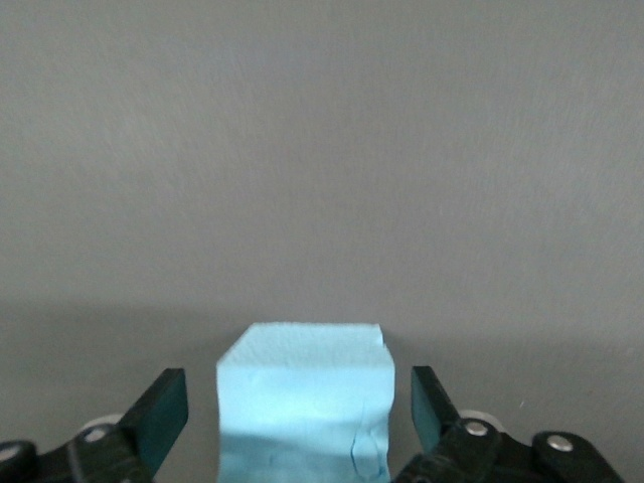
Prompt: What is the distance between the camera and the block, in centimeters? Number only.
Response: 13.5

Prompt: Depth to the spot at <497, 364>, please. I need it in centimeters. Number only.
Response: 18.0

